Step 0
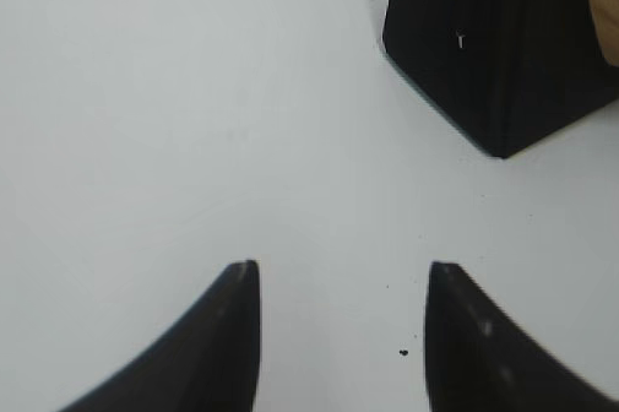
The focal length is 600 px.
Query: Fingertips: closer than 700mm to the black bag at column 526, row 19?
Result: yes
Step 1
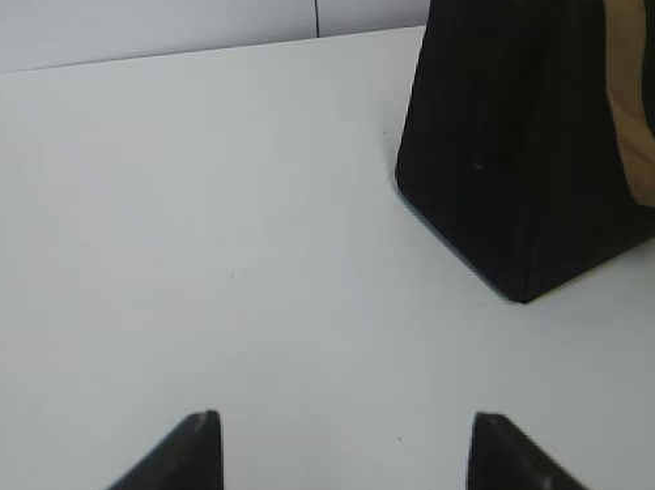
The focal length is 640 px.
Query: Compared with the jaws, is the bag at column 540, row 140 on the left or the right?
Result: right
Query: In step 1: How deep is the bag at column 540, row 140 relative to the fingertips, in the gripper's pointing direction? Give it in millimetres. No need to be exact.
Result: 251mm
